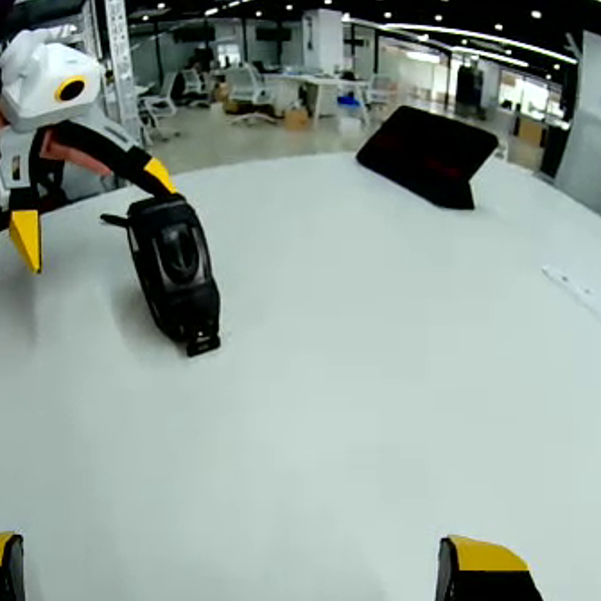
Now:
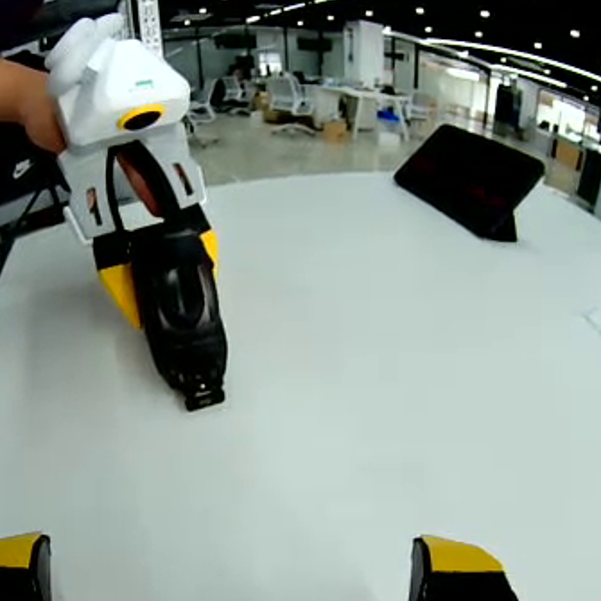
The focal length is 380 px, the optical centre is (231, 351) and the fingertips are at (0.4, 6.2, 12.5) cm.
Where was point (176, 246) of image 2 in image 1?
[169, 213]
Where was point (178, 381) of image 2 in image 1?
[178, 332]
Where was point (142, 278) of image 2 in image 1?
[143, 240]
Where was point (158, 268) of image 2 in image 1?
[158, 230]
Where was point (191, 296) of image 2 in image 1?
[188, 253]
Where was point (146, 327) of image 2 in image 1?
[144, 286]
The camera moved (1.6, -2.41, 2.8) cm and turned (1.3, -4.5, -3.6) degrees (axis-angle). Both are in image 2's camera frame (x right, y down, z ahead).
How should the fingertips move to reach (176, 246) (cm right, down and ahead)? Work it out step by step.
Same point in image 1: (169, 213)
Lens distortion: small
Corrected for the turn = (169, 213) rotated by (-1.3, 4.5, 3.6) degrees = (208, 221)
Shift in x = 208 − 176 = 32 px
Pixels from centre = 208 − 231 = -23 px
Depth = (focal length × move right − pixels from centre × move ahead) / shift = (380 × 1.6 − (-23) × 2.8) / 32 = (608 − (-64.4)) / 32 = 672.4 / 32 = 21.0 cm
Right of the camera ≈ -3.1 cm
Down from the camera ≈ -6.0 cm
From the fingertips = (right, down, depth) − fingertips = (-3.1, -6.0, 21.0) − (0.4, 6.2, 12.5) = (-3.5, -12.2, 8.5) cm
Between the fingers? no
